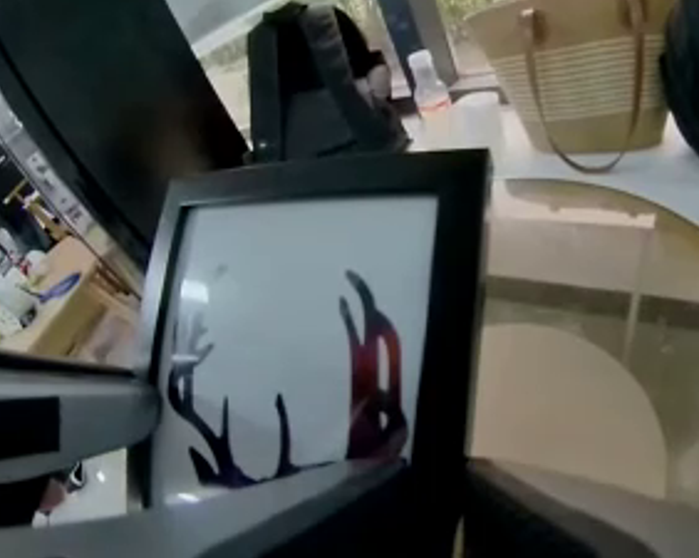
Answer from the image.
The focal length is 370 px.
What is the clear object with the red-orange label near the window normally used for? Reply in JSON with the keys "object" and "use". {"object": "plastic bottle", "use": "holding a drink"}
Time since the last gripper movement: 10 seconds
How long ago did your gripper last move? 10 seconds ago
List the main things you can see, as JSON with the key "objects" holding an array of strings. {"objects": ["framed picture with antlers", "black backpack", "plastic bottle", "woven handbag", "round glass table", "gripper fingers"]}
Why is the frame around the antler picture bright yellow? The frame around the antler picture is actually black, not yellow.
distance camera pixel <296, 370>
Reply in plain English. Pixel <296, 370> is at a depth of 13.3 centimetres.
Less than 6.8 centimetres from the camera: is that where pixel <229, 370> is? No
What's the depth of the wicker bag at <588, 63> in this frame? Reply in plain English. In this image, the depth of the wicker bag at <588, 63> is roughly 40.8 centimetres.
